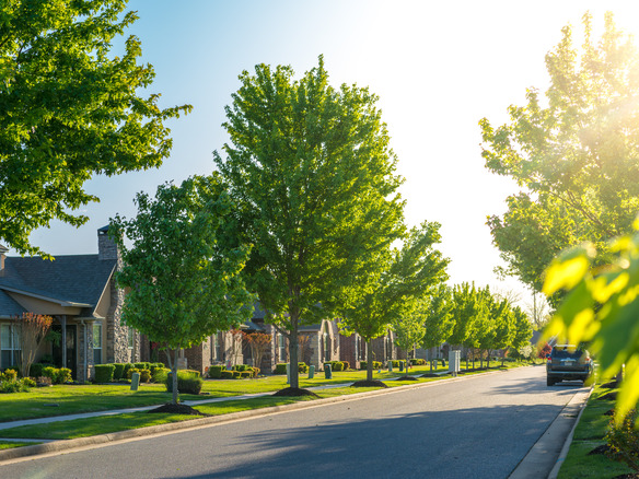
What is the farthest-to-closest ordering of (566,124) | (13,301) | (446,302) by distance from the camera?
(446,302), (13,301), (566,124)

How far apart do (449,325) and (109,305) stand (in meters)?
28.2

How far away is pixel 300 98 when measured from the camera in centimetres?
2990

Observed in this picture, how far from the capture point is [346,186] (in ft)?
97.5

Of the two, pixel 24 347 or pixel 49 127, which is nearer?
pixel 49 127

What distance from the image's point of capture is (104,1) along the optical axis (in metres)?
15.7

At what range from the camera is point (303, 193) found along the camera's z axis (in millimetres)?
29621

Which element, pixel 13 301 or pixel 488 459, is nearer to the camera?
pixel 488 459

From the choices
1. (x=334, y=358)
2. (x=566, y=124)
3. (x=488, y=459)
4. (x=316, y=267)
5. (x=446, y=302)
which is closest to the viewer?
(x=488, y=459)

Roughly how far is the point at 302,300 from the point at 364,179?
530cm

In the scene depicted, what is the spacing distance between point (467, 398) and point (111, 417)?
14430 mm

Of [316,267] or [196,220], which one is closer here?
[196,220]

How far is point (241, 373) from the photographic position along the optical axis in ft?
158

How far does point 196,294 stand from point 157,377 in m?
19.3

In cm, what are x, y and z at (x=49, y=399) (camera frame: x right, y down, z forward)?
(-899, 534, 2633)

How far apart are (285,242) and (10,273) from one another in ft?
69.9

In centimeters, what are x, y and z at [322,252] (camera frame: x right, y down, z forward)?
(11, 49, 3099)

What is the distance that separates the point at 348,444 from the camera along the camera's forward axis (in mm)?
15599

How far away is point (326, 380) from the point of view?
47224mm

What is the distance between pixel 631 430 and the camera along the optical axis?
9.38 meters

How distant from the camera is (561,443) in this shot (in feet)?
51.8

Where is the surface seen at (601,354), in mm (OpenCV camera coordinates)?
(485, 199, 1368)

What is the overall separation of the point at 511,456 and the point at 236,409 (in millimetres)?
11362
